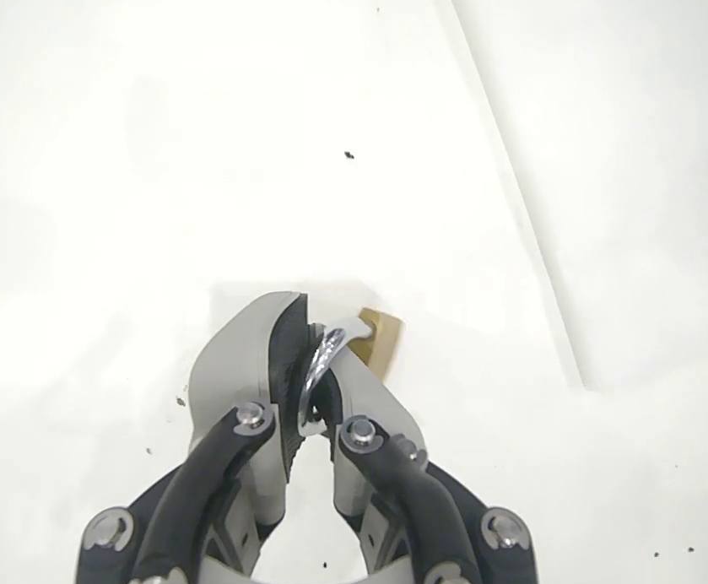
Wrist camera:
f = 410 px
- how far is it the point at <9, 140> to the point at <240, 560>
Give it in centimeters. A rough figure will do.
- 18 centimeters
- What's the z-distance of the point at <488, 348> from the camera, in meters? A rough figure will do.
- 0.18 meters
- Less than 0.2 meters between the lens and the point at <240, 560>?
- Yes
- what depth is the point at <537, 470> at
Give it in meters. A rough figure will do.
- 0.18 meters
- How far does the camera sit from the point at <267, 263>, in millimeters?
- 167 millimeters
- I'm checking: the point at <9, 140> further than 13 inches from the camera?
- No
